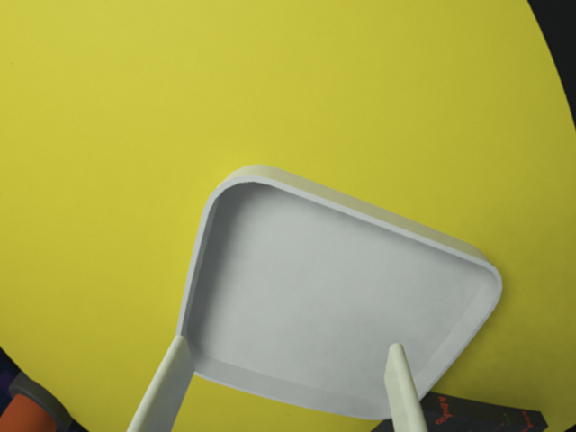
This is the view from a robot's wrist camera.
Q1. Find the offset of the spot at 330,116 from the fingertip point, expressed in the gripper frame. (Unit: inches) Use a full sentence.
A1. I can touch the spot at 330,116 with my fingertips by moving 0.7 in to the right, 3.0 in up and 3.3 in forward.

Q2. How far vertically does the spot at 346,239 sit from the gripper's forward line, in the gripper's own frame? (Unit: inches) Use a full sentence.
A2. In tool coordinates, the vertical delta from the gripper's pointing axis to the spot at 346,239 is 0.4 in up.

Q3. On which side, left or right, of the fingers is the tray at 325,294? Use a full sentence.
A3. Compared with the jaws, the tray at 325,294 is off to the right.

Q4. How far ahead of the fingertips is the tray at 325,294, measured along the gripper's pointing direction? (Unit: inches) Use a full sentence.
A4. The tray at 325,294 lies ahead of the gripper tips, along the gripper axis, by 3.3 in.

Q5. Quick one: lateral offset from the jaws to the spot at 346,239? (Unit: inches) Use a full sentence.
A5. The left/right gap between the gripper fingers and the spot at 346,239 measures 1.0 in to the right.

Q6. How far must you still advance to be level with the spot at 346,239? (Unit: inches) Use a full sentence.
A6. The spot at 346,239 lies ahead of the gripper tips, along the gripper axis, by 3.3 in.

